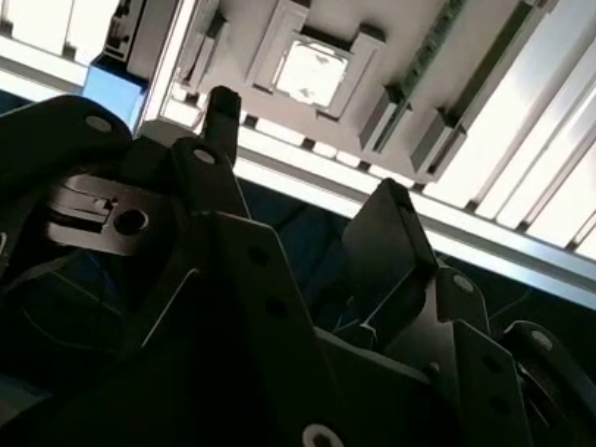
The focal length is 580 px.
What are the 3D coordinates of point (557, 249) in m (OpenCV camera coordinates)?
(0.180, 0.018, 0.416)

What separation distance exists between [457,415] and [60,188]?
71 millimetres

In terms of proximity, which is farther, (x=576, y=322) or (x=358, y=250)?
(x=576, y=322)

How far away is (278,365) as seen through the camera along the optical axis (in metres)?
0.072

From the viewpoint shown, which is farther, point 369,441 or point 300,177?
point 300,177

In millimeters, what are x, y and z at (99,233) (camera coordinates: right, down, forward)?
(-37, 2, 105)

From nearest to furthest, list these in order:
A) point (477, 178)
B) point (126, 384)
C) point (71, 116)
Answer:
point (126, 384), point (71, 116), point (477, 178)

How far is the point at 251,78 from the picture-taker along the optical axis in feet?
1.088

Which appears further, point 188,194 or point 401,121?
point 401,121

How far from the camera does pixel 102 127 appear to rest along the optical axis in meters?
0.105

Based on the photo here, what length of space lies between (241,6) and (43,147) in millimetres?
251

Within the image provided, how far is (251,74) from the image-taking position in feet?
1.084

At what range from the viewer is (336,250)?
4.764ft

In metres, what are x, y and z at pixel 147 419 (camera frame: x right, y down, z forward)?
(-0.018, 0.023, 0.067)

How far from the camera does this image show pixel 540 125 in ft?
1.195

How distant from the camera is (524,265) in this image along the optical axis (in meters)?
0.423

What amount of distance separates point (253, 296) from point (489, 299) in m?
1.553

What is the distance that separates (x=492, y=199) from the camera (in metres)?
0.394

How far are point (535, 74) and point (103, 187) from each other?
0.311 m

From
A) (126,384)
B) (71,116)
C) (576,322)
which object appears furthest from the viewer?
(576,322)

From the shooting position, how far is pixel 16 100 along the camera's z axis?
1233 millimetres

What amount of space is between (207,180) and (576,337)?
5.478 feet

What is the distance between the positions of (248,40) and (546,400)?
270 millimetres
